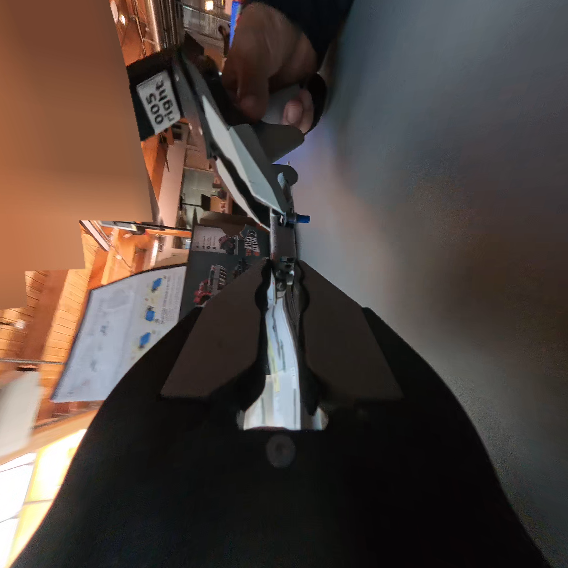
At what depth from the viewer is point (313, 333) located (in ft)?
0.272

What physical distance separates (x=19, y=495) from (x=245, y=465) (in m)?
5.672

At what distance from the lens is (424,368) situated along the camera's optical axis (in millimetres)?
71

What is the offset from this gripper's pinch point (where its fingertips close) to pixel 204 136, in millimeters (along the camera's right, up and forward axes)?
(-66, 110, 49)

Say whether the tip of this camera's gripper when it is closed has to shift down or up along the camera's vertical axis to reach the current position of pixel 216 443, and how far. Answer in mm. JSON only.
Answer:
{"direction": "down", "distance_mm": 49}

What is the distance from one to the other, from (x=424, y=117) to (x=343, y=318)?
0.107m

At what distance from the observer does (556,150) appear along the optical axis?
0.068 meters

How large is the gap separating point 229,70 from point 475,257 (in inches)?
8.50

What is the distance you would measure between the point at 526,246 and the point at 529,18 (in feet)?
0.240

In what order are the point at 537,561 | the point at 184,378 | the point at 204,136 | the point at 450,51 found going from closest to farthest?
the point at 537,561
the point at 184,378
the point at 450,51
the point at 204,136

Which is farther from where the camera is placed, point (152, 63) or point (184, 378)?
point (152, 63)

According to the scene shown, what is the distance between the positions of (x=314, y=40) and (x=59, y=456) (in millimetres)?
5938

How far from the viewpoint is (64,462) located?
3929 millimetres

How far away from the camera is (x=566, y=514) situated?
6.1 cm

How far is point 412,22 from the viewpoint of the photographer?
0.126 metres

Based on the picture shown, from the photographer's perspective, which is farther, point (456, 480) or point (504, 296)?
point (504, 296)

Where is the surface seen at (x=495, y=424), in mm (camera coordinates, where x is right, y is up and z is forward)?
(69, -46, 78)

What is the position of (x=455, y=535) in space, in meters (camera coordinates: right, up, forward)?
(0.028, -0.042, 0.039)

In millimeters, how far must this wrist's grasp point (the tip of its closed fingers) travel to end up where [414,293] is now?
76

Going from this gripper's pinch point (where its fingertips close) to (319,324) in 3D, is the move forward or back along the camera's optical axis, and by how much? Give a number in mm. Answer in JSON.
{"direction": "back", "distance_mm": 66}

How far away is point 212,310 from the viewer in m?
0.094

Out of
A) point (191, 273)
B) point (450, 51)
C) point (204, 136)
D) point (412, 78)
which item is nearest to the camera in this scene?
point (450, 51)

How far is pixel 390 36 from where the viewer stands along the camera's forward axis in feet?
0.469

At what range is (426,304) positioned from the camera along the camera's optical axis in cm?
10.7

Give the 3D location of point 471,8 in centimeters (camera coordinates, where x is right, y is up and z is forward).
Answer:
(7.5, 11.0, 9.5)

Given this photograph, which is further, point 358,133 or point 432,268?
point 358,133

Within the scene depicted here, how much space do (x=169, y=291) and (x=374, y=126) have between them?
0.523 metres
